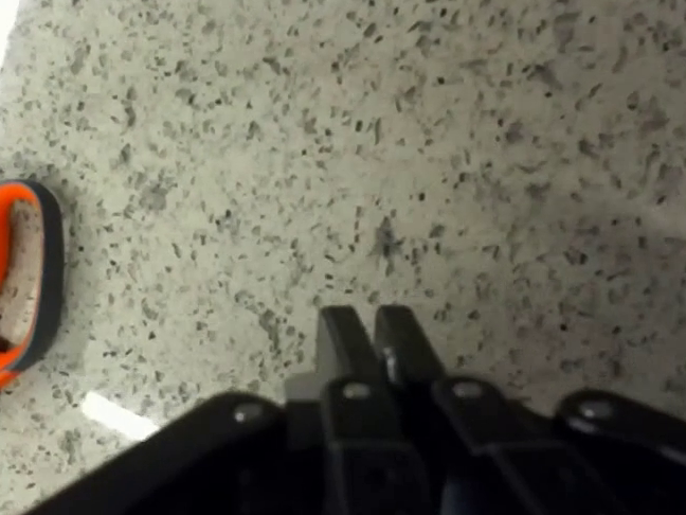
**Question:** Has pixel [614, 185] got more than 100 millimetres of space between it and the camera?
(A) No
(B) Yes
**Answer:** (B)

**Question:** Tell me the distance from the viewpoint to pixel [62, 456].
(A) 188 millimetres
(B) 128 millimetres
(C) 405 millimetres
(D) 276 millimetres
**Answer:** (D)

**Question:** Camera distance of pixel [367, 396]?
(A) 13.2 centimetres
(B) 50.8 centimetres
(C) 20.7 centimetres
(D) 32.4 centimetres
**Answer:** (A)

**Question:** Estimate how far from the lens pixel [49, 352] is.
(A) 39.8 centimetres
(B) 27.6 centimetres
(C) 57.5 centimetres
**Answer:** (B)

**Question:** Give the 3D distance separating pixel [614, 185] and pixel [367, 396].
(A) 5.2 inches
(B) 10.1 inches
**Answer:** (A)

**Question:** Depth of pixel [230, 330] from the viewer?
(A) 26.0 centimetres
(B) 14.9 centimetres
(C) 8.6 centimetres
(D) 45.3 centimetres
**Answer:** (A)

